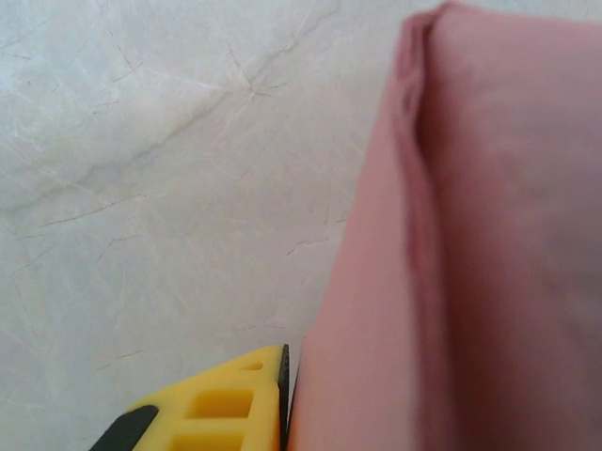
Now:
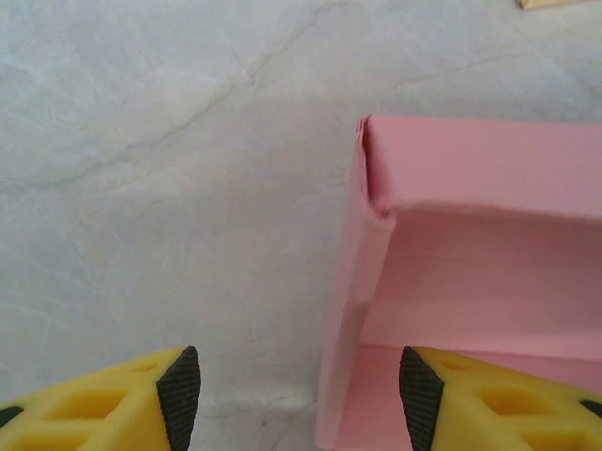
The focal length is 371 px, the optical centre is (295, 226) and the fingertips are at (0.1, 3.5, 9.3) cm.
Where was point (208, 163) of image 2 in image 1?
[185, 193]
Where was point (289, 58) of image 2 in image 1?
[299, 57]
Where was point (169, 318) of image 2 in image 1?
[117, 397]
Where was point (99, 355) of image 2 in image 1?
[28, 435]
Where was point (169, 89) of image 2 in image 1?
[148, 97]
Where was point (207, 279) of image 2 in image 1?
[169, 350]
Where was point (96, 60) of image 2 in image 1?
[69, 60]
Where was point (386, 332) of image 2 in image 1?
out of view
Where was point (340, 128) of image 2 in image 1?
[359, 152]
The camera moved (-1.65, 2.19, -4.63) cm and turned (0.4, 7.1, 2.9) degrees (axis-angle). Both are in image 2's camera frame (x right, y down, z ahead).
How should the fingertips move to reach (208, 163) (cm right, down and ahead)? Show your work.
In image 1: (185, 193)
Lens distortion: small
With the camera's turn undone = (185, 193) rotated by (-0.4, -7.1, -2.9) degrees = (131, 201)
Shift in x = 131 - 208 = -77 px
Pixels from centre = 131 - 295 = -164 px
Depth = (focal length * move right - pixels from centre * move ahead) / shift = (371 * (-1.65) - (-164) * (-4.63)) / (-77) = (-612.15 - 759.32) / (-77) = -1371.47 / (-77) = 17.8 cm
Right of the camera = (x - centre x) * depth / focal length = (208 - 295) * 17.8 / 371 = -4.2 cm
Down from the camera = (y - centre y) * depth / focal length = (163 - 226) * 17.8 / 371 = -3.0 cm
From the fingertips = (right, down, depth) - fingertips = (-4.2, -3.0, 17.8) - (0.1, 3.5, 9.3) = (-4.3, -6.5, 8.5) cm
If I closed now, would that point be between the fingertips? no
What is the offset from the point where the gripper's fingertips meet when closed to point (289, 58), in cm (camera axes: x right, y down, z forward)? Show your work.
In image 1: (299, 57)
Lens distortion: small
With the camera's turn undone = (299, 57) rotated by (-0.4, -7.1, -2.9) degrees = (244, 60)
Shift in x = 244 - 289 = -45 px
Pixels from centre = 244 - 295 = -51 px
Depth = (focal length * move right - pixels from centre * move ahead) / shift = (371 * (-1.65) - (-51) * (-4.63)) / (-45) = (-612.15 - 236.13) / (-45) = -848.28 / (-45) = 18.9 cm
Right of the camera = (x - centre x) * depth / focal length = (289 - 295) * 18.9 / 371 = -0.3 cm
Down from the camera = (y - centre y) * depth / focal length = (58 - 226) * 18.9 / 371 = -8.6 cm
From the fingertips = (right, down, depth) - fingertips = (-0.3, -8.6, 18.9) - (0.1, 3.5, 9.3) = (-0.4, -12.1, 9.6) cm
If I closed now, would that point be between the fingertips? no
